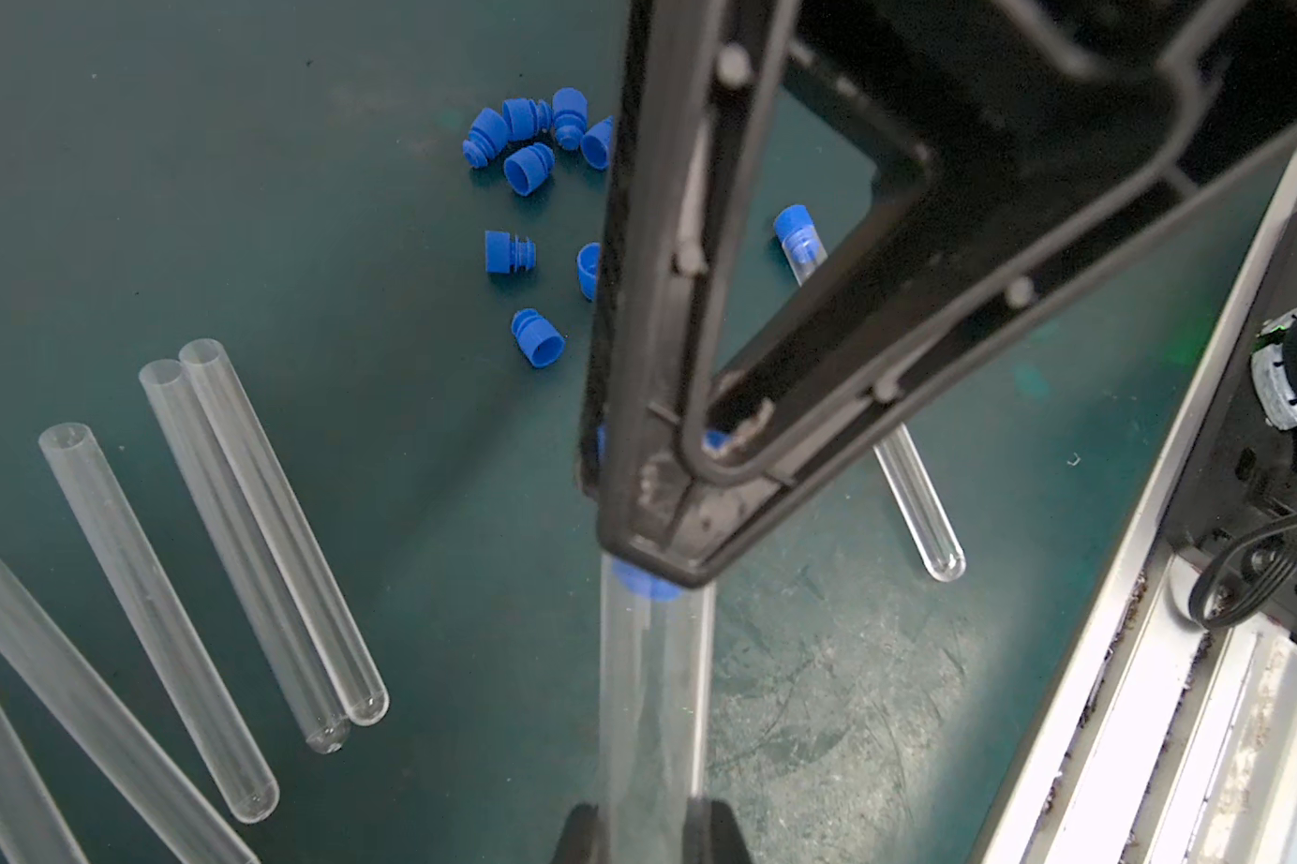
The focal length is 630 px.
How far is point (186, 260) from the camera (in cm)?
25.6
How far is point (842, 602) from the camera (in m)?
0.238
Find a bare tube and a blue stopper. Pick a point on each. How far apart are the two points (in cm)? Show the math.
Bare tube: pixel (253, 459), depth ≈ 23.3 cm
Blue stopper: pixel (540, 342), depth ≈ 24.6 cm
Difference in the image plane ≈ 11.3 cm
Depth difference = 24.6 - 23.3 = 1.3 cm
Total distance = √(difference in the image plane² + depth difference²) = √(11.3² + 1.3²) = 11.4 cm
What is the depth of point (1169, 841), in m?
0.222
